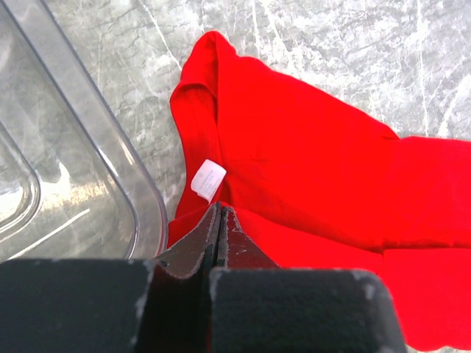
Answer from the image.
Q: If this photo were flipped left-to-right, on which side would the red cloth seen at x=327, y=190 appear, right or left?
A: left
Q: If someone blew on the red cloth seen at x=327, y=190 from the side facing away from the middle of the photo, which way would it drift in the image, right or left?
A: left
